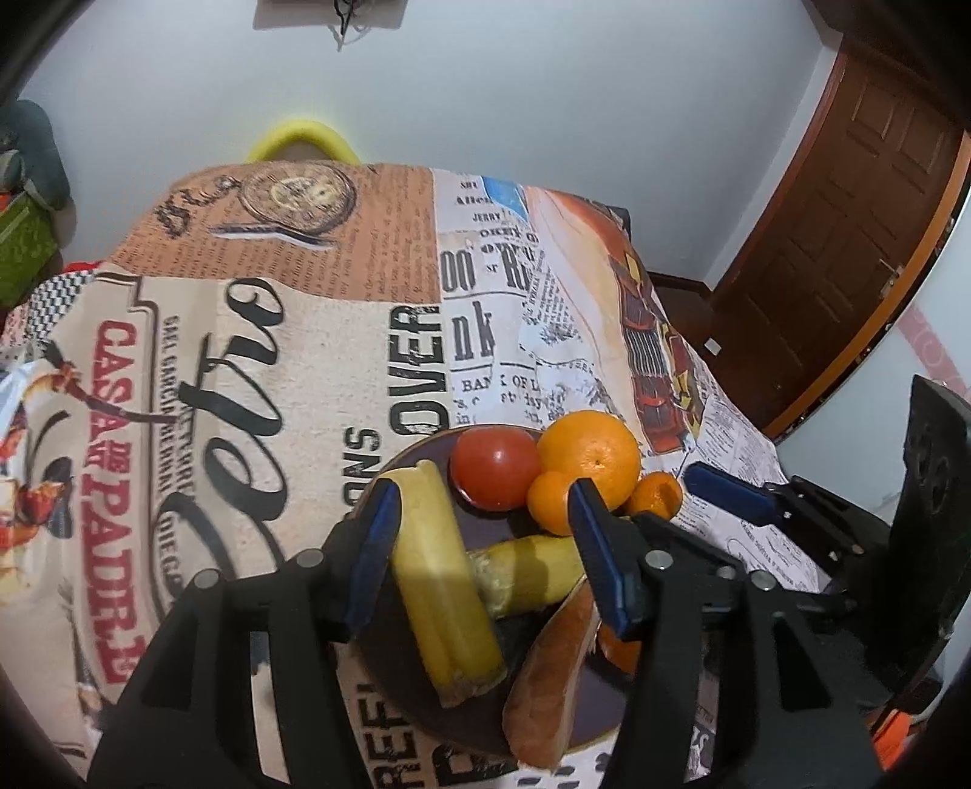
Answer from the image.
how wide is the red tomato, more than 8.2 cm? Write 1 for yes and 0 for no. 0
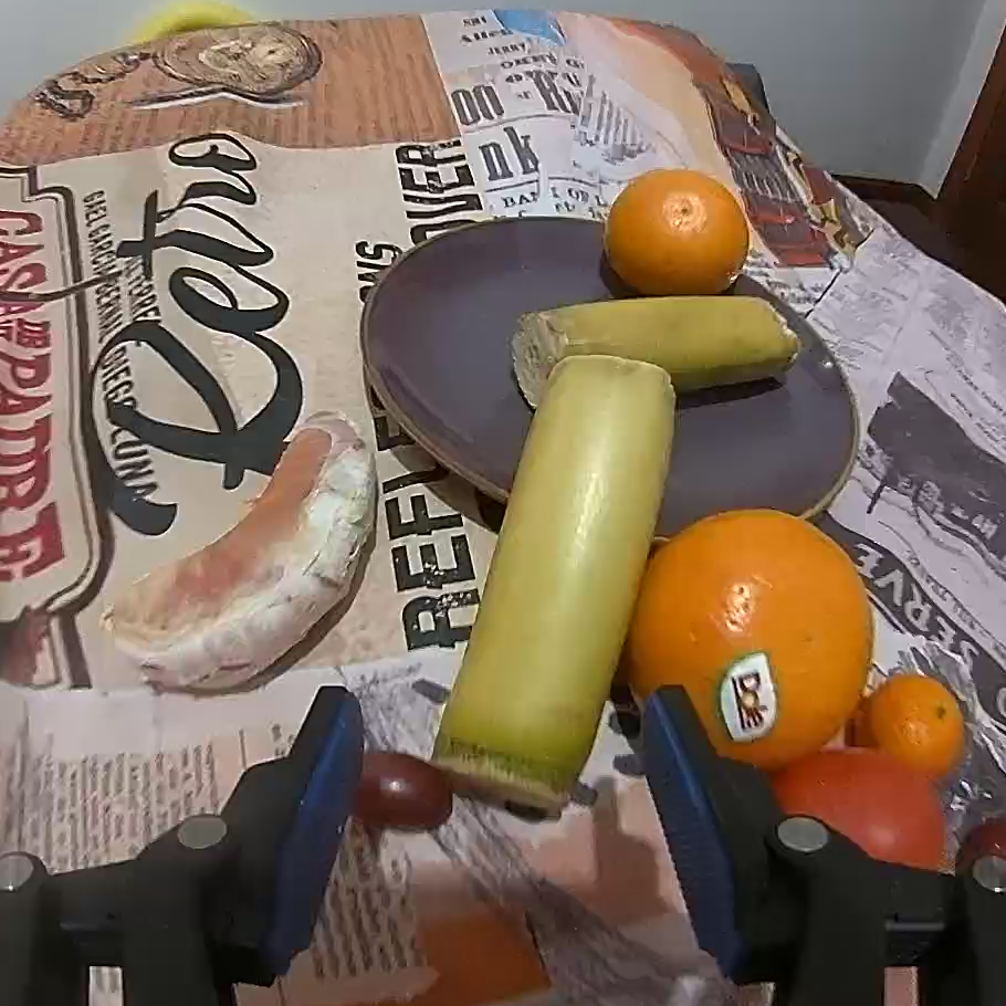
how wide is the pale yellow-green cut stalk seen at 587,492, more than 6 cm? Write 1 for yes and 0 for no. 0
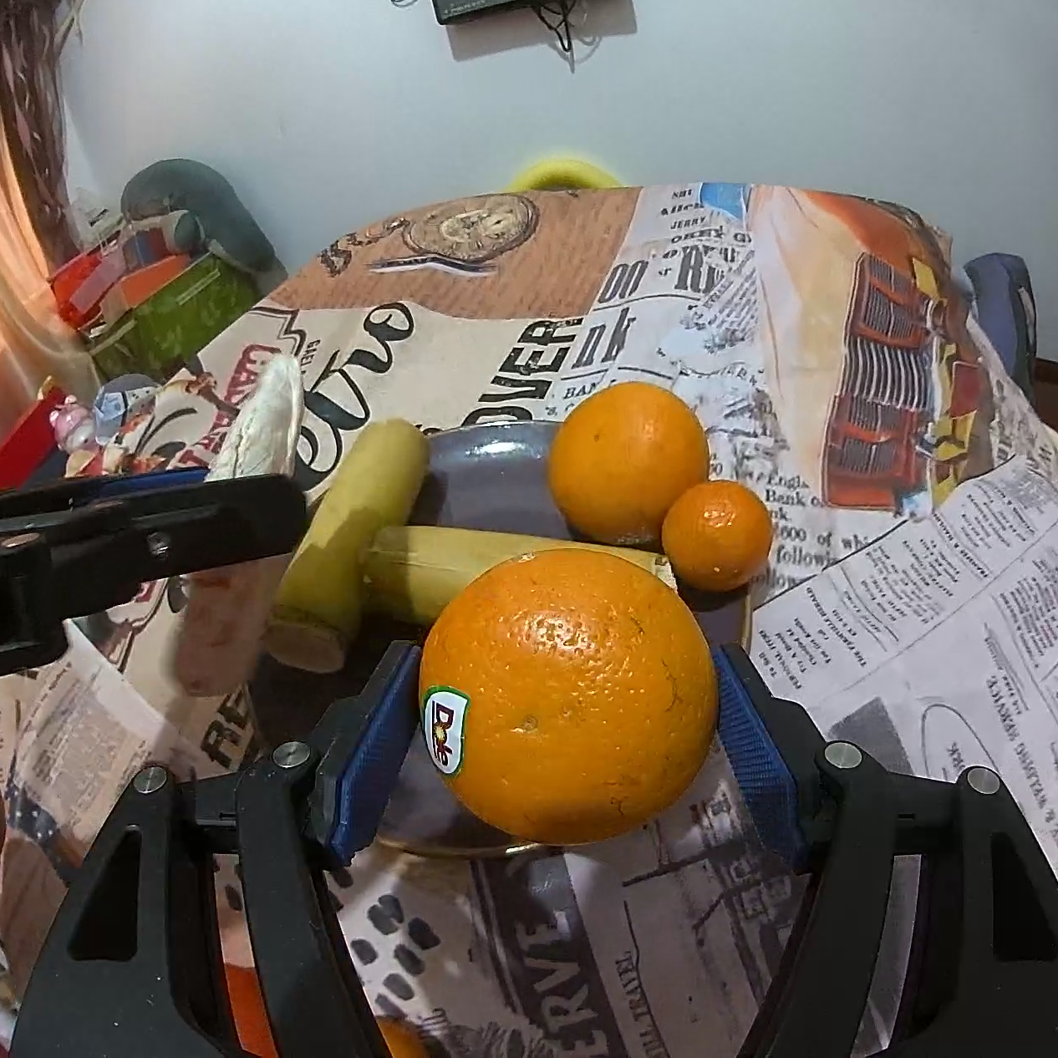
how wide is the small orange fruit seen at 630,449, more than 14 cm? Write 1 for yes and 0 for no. 0
